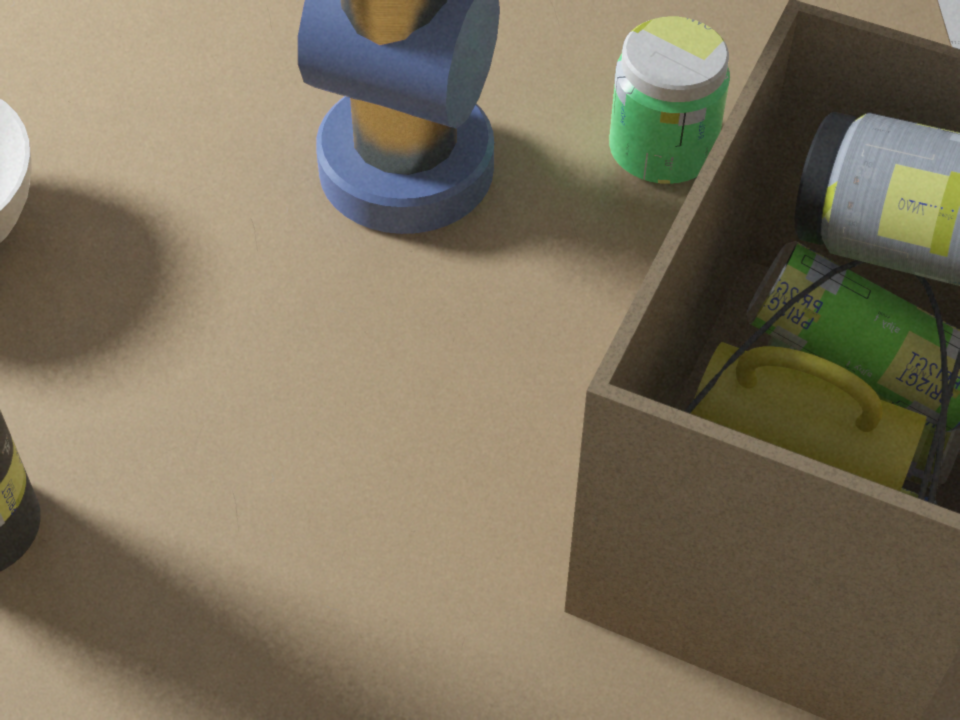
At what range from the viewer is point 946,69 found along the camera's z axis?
88.2 centimetres

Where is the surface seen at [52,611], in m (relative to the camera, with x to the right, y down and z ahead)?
(-0.245, 0.144, 0.915)

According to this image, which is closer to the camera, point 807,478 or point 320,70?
point 807,478

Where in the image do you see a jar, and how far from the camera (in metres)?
(668, 99), 1.047 metres

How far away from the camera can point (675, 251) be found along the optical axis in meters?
0.790

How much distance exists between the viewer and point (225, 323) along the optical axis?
40.94 inches

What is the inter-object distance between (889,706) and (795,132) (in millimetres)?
345

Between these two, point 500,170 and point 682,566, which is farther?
point 500,170

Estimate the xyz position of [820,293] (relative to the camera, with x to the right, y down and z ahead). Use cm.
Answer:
(18.6, -3.6, 87.3)

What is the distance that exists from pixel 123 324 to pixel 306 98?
0.768ft

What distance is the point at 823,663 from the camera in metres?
0.834

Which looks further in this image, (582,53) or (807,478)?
(582,53)

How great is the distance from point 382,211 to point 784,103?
0.909 ft

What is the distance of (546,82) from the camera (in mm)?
1175

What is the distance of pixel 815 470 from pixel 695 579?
0.134 meters

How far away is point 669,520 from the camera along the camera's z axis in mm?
793

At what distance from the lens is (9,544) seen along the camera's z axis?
91.9 cm

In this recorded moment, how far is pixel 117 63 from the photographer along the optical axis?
1185mm
